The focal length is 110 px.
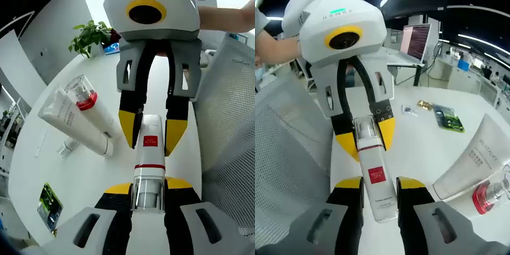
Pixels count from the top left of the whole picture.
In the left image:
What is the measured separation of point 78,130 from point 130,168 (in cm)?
13.2

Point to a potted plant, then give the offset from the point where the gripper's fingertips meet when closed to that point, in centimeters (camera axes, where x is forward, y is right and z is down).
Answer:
(91, 37), offset (48.5, -31.7, -71.0)

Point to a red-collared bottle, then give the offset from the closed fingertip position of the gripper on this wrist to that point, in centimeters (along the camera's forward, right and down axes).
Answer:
(85, 98), offset (5.4, -8.7, -9.9)

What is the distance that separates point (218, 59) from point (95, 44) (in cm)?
87.8

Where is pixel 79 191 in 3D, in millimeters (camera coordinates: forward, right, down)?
(234, -129, 159)

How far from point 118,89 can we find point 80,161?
0.788ft

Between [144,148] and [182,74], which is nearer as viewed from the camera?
[182,74]

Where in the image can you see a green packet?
[50, 199]

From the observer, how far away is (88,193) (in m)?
0.225

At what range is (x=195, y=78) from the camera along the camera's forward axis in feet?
0.270

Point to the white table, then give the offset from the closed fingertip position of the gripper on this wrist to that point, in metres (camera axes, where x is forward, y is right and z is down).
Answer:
(83, 175), offset (0.131, -0.132, 0.069)

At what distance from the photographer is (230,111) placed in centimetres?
13.6

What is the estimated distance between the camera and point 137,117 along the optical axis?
0.122 meters

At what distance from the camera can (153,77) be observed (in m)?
0.367

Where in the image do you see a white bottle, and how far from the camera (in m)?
(150, 152), 0.106 m

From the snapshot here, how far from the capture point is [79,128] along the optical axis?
164mm

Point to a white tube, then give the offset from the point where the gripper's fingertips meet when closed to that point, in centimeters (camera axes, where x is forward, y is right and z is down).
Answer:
[72,125], offset (2.9, -9.6, -5.4)

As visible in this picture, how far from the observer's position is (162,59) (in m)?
0.427

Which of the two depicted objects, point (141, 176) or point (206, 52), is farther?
point (206, 52)

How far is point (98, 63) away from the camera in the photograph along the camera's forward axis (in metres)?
0.642

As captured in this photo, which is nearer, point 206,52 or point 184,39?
point 184,39

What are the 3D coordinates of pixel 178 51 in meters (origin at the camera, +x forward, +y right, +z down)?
(0.081, 0.045, -0.072)

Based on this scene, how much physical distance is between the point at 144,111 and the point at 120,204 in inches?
9.97
